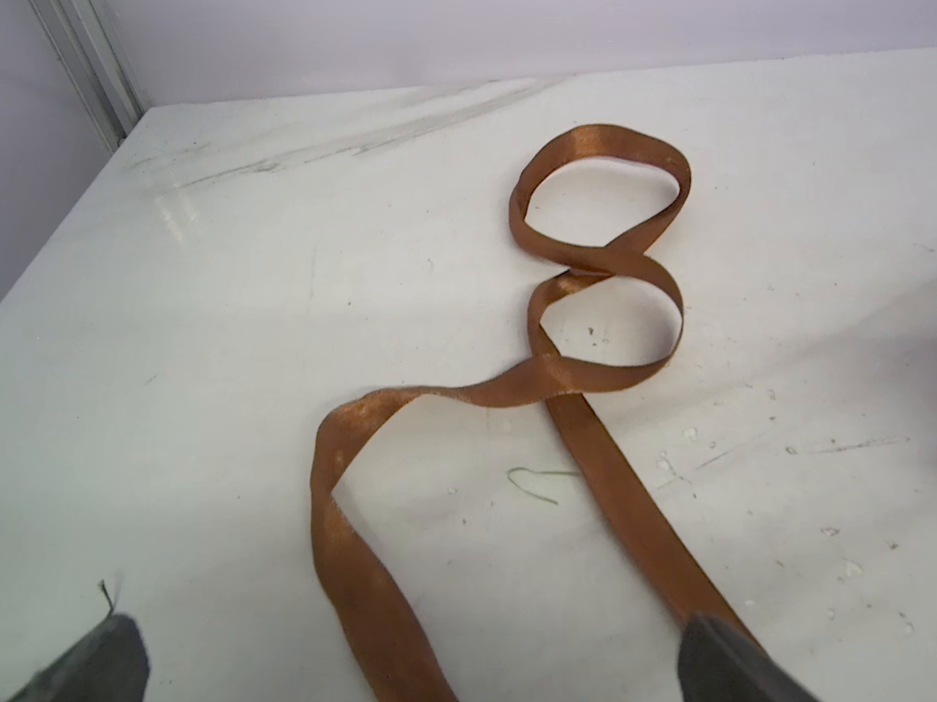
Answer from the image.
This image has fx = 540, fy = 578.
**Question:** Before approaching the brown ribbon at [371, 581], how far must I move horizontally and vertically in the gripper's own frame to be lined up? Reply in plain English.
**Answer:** To line the gripper up with the brown ribbon at [371, 581] in its own frame, it should move 0.015 m left and 0.050 m down.

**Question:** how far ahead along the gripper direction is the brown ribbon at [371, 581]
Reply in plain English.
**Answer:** The forward distance from the fingertips along the gripper's pointing direction to the brown ribbon at [371, 581] is 0.056 m.

